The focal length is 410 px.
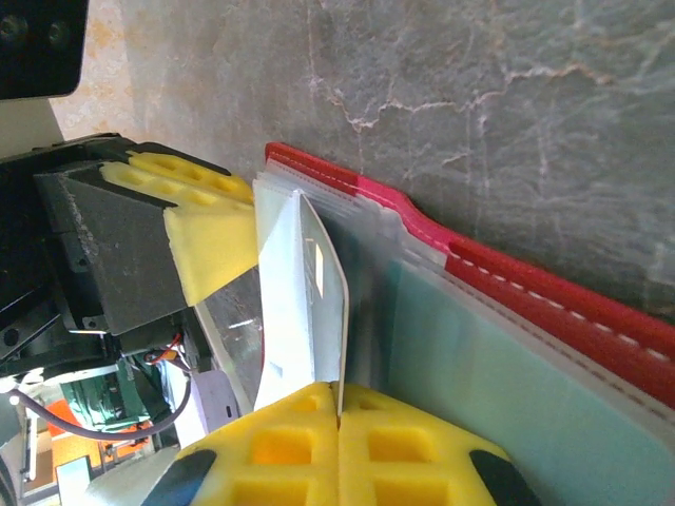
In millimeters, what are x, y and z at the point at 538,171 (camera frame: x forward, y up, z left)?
(64, 12, -31)

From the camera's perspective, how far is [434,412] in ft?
0.28

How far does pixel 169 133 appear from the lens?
0.34m

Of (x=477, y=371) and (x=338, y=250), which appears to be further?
(x=338, y=250)

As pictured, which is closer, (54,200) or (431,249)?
(431,249)

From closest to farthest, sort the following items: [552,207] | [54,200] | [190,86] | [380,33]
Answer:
[552,207], [380,33], [54,200], [190,86]

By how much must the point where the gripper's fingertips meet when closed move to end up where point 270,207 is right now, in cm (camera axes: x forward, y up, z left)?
(3.9, 4.9, 2.3)

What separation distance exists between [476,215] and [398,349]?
0.120 feet

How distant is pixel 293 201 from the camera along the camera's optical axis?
0.399 feet

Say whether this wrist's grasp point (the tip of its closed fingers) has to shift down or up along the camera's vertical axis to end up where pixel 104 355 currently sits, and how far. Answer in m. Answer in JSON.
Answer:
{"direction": "down", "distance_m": 0.063}

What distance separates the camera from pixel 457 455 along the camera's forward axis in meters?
0.06

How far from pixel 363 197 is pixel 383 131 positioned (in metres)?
0.02

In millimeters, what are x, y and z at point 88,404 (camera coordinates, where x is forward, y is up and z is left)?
(819, -310, 509)

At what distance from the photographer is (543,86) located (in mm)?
61

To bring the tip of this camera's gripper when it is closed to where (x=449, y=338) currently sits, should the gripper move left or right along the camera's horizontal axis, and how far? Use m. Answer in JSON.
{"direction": "right", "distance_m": 0.020}

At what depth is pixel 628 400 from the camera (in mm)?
53

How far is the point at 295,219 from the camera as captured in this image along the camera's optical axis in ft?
0.40

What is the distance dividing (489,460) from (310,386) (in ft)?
0.13

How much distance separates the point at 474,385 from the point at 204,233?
0.09m

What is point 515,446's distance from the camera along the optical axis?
67 millimetres

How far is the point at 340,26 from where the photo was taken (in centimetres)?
10.3

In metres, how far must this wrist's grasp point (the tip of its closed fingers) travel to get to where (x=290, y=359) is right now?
0.05

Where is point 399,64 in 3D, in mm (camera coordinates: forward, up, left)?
(87, 39, -12)

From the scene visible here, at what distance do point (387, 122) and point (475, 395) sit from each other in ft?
0.20

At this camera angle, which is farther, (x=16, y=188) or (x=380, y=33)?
(x=16, y=188)

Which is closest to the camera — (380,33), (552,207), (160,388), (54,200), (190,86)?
(552,207)
